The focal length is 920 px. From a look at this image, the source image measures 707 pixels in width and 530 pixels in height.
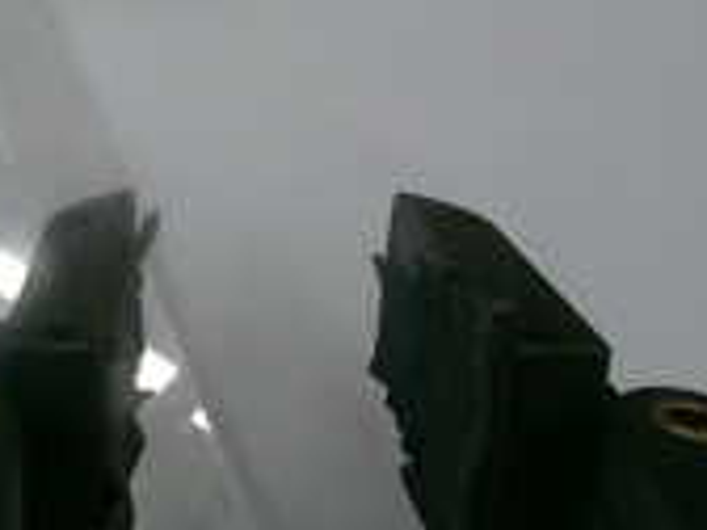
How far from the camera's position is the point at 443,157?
197 millimetres

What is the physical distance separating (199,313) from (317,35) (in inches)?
3.11

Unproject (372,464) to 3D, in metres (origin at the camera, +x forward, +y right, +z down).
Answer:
(0.156, 0.002, 0.033)

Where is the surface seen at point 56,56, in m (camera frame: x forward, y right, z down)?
(0.196, -0.066, -0.047)

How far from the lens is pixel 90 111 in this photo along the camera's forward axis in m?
0.188

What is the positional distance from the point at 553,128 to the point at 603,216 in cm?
2.4

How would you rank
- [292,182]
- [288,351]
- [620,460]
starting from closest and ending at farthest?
[620,460]
[288,351]
[292,182]

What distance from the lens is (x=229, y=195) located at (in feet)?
0.596

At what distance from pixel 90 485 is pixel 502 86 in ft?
0.515

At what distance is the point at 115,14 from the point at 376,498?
0.408ft

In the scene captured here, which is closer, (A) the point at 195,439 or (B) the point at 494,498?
(B) the point at 494,498

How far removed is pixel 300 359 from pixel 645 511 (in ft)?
0.329

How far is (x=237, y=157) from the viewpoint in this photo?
0.616ft

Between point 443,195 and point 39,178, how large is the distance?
0.267 feet

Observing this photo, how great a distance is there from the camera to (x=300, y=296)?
17.2cm

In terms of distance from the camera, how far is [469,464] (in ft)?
0.270

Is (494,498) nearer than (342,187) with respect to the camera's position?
Yes

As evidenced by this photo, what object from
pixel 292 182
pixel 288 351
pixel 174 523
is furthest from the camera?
pixel 292 182

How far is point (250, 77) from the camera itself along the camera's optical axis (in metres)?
0.201

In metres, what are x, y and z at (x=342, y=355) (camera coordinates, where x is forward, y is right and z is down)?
(0.166, -0.003, 0.016)

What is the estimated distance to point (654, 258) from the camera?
191mm

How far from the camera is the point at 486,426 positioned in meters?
0.080

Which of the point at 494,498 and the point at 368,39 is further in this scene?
the point at 368,39
